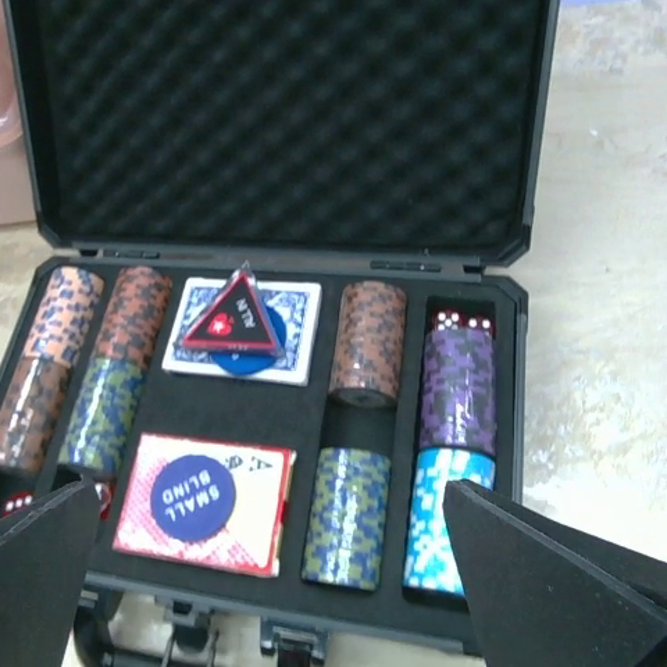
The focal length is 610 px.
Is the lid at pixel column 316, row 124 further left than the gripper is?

no

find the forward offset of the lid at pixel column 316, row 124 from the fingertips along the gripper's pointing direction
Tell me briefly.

Around 28.8 centimetres to go.

